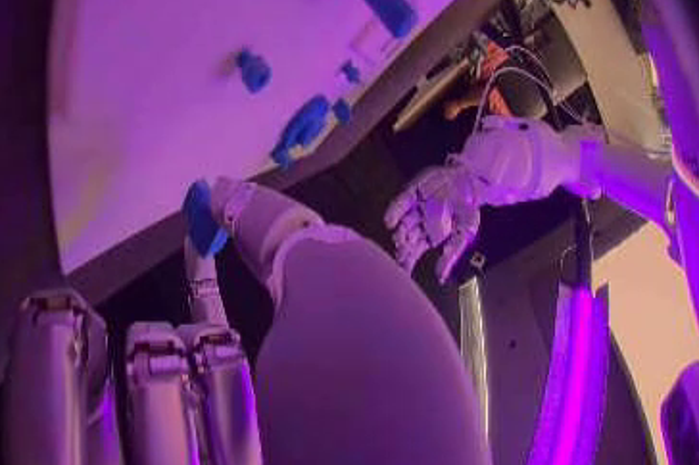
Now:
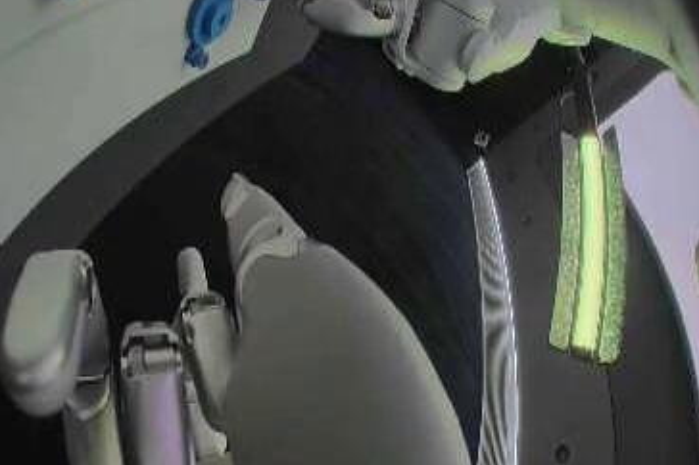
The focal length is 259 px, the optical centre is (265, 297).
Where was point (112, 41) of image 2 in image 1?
[233, 125]
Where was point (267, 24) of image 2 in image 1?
[331, 132]
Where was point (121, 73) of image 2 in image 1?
[224, 154]
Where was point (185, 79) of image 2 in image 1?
[263, 168]
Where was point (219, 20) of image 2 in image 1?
[312, 133]
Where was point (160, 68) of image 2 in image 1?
[250, 156]
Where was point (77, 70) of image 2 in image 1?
[197, 140]
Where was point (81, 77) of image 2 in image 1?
[196, 148]
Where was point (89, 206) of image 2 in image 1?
[143, 258]
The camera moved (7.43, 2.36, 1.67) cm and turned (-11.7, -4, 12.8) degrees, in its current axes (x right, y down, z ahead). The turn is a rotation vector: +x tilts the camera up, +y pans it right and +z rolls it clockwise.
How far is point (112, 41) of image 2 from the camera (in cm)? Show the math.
In image 1: (233, 125)
Lens distortion: too large to triangulate
Depth by eye ≈ 13.4 cm
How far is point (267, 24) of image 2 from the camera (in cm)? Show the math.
In image 1: (331, 132)
Lens distortion: too large to triangulate
Depth by eye ≈ 33.0 cm
